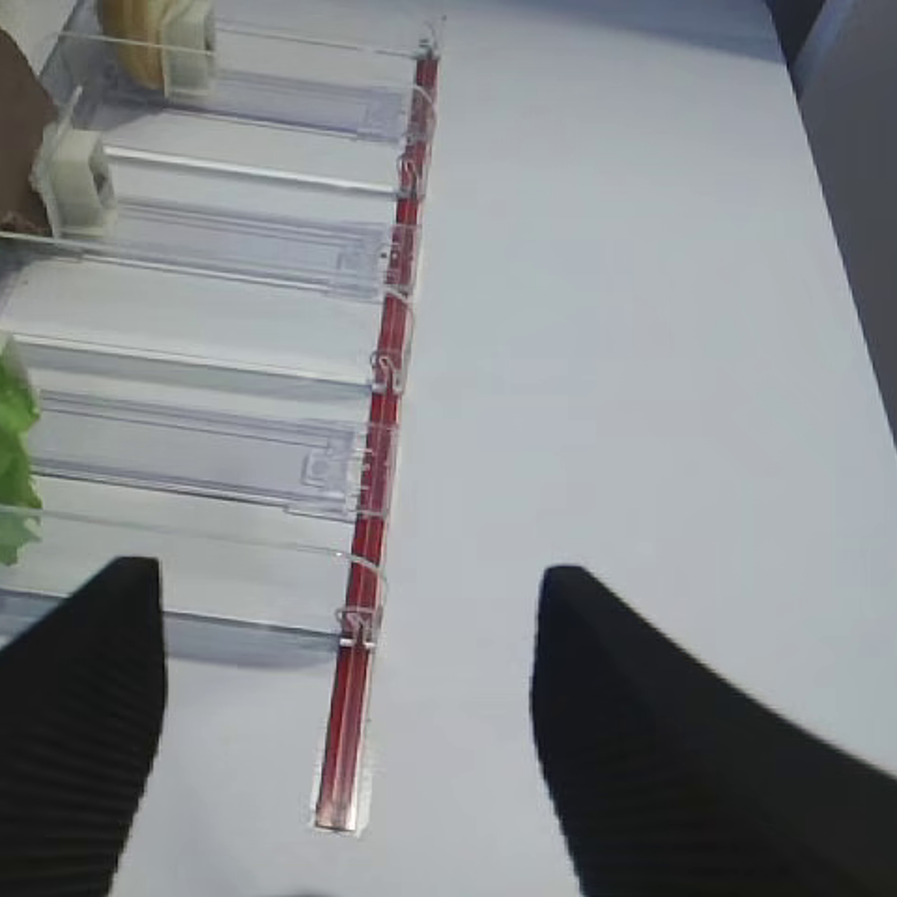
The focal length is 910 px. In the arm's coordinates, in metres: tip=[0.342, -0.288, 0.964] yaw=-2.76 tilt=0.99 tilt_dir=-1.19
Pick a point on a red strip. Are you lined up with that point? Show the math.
Red strip: at (350, 690)
Where the gripper would land if it went straight down: (354, 845)
Offset right in the image ≈ -0.001 m
Offset up in the image ≈ 0.045 m
Image right, in the arm's axes = (cos(yaw), sin(yaw)) = (cos(-2.76), sin(-2.76)) = (-0.928, -0.372)
Image up, in the arm's axes = (-sin(yaw), cos(yaw)) = (0.372, -0.928)
Move = offset right × image right + offset up × image up = -0.001 × (-0.928, -0.372) + 0.045 × (0.372, -0.928) = (0.018, -0.041) m
Goal = tip + move = (0.342, -0.288) + (0.018, -0.041) = (0.360, -0.329) m
Length of the move = √(0.018² + (-0.041)²) = 0.045 m
Lined up (within 0.02 m)? 0.045 ≥ 0.02, so no
